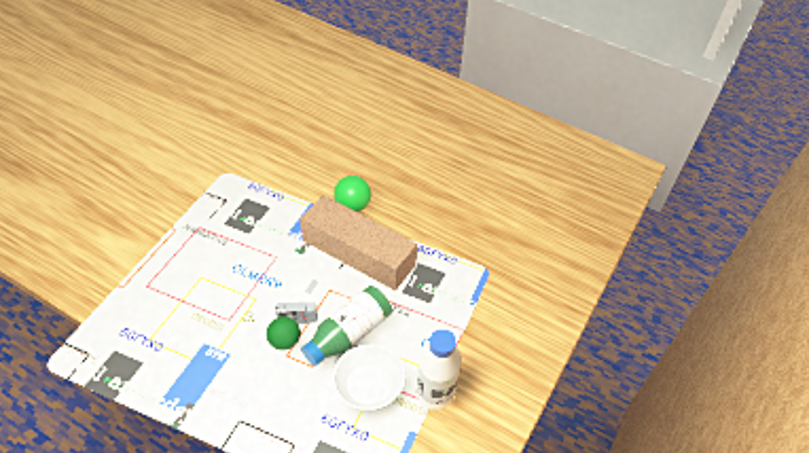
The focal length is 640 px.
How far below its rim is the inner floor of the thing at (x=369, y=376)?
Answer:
0.8 inches.
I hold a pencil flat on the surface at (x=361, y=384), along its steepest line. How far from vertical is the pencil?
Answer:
89 degrees.
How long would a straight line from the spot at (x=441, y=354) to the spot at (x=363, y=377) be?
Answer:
5.9 inches.
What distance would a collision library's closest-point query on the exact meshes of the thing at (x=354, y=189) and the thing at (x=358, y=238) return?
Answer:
0.6 inches.
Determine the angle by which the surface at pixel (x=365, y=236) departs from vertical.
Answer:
89 degrees.
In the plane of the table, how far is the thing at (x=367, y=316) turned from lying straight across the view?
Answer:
45 degrees.
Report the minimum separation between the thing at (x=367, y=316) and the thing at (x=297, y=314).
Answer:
0.7 inches.
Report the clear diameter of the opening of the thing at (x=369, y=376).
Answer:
3.3 inches.
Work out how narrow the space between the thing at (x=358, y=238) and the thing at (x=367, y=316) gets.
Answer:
1.3 inches.
